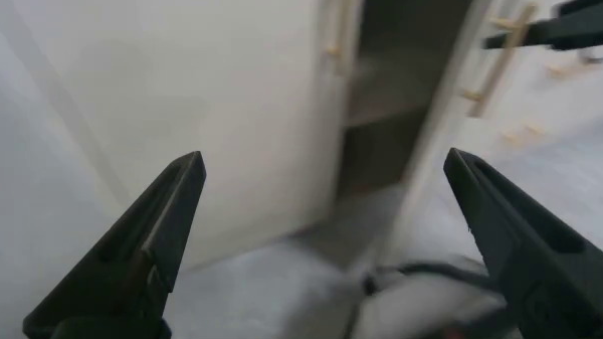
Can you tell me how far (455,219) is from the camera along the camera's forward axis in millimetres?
956

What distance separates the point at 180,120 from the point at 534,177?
1124 millimetres

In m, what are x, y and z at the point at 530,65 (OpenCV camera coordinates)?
(0.454, -0.205, 0.646)

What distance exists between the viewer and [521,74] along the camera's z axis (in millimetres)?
657

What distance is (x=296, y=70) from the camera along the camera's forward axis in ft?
1.53

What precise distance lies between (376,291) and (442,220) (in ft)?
1.46

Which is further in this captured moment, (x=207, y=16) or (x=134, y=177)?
(x=134, y=177)

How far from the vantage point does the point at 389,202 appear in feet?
3.21

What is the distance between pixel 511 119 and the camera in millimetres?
791

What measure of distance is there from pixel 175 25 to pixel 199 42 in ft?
0.11

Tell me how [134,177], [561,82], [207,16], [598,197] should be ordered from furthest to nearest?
[598,197], [561,82], [134,177], [207,16]

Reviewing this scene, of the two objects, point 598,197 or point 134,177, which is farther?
point 598,197

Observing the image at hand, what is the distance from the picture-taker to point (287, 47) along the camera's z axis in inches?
16.94

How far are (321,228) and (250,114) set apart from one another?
504 mm

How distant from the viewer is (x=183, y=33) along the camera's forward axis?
1.192ft

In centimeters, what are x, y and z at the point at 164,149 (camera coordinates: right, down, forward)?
(-20.0, -2.9, 47.8)

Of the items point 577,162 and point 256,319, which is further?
point 577,162

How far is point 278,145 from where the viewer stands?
578 mm

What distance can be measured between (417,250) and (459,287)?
292 millimetres

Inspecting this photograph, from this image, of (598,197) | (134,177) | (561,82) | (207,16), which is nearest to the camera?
(207,16)

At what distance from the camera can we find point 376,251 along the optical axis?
2.897 feet

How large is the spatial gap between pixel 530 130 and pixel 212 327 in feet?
3.19

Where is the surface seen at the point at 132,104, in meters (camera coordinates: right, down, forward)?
(-0.209, -0.081, 0.406)
